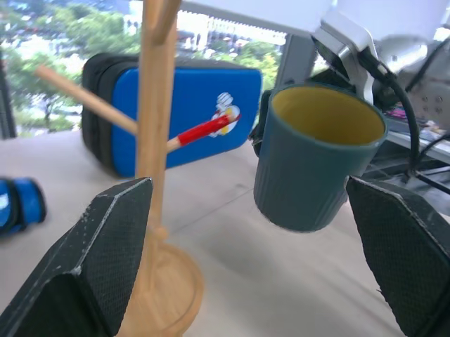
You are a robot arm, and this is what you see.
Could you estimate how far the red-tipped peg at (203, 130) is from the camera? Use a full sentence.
The distance from the camera to the red-tipped peg at (203, 130) is 21.5 centimetres.
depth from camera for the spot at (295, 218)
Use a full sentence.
In this image, the depth of the spot at (295, 218) is roughly 22.0 centimetres.
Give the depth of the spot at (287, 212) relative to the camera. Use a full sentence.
The spot at (287, 212) appears at a camera distance of 21.9 centimetres.
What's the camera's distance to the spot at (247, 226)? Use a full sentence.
Measured from the camera, the spot at (247, 226) is 41.8 centimetres away.
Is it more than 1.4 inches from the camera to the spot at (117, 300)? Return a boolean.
true
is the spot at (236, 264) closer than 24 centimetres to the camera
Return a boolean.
false
